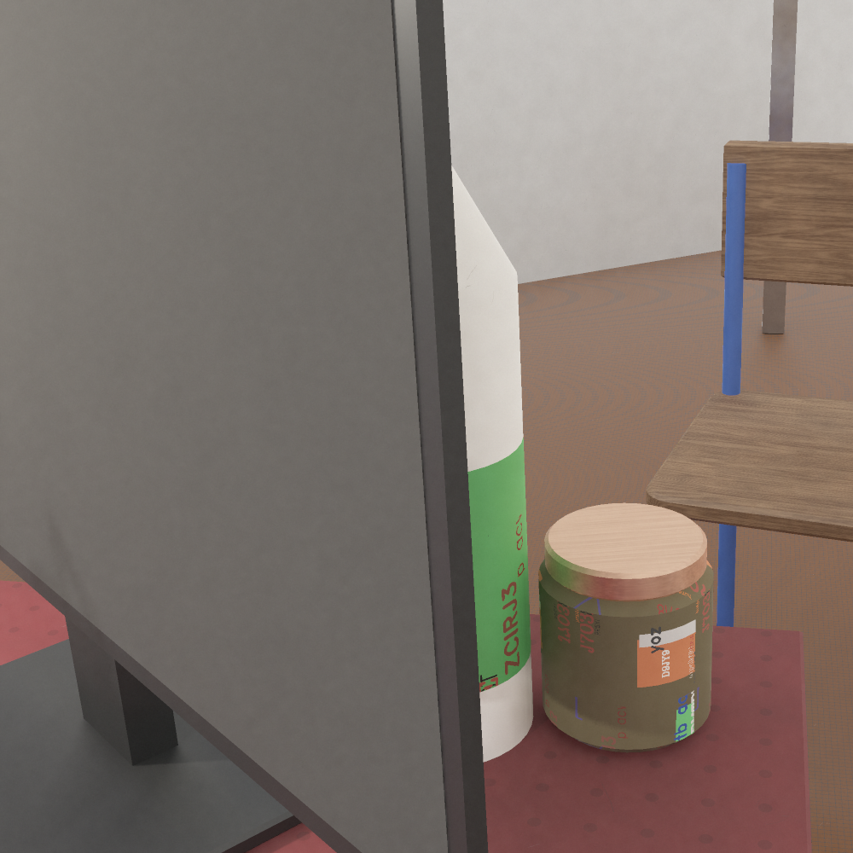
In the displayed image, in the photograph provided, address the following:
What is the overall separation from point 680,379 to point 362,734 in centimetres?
313.9

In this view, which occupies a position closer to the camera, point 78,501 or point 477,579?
point 78,501

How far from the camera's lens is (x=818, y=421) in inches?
79.66

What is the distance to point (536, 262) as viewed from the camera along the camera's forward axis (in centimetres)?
436.1

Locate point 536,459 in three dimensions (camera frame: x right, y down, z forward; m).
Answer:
(0.248, 0.074, 3.091)

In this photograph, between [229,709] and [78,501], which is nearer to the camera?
[229,709]

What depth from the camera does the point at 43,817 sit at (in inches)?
24.93

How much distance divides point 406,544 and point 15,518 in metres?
0.34

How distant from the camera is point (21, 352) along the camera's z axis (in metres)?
0.60

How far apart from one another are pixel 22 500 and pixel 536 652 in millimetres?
287

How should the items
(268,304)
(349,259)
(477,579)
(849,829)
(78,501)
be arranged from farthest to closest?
(849,829) > (477,579) > (78,501) > (268,304) > (349,259)

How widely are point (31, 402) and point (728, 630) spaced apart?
0.40 meters

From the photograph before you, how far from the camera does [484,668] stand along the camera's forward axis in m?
0.65

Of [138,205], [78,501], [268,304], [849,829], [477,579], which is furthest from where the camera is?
[849,829]

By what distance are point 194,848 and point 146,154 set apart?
12.50 inches

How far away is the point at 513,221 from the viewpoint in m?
4.29

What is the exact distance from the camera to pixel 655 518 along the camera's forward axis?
0.68 meters

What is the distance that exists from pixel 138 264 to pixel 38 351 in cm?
12.3

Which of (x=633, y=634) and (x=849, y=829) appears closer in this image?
(x=633, y=634)

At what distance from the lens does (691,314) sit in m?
3.98

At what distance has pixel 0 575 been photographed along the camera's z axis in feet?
8.94

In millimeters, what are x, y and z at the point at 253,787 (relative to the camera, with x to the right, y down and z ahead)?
(-81, 169, 644)

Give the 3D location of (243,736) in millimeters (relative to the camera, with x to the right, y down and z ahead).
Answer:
(-69, 117, 520)
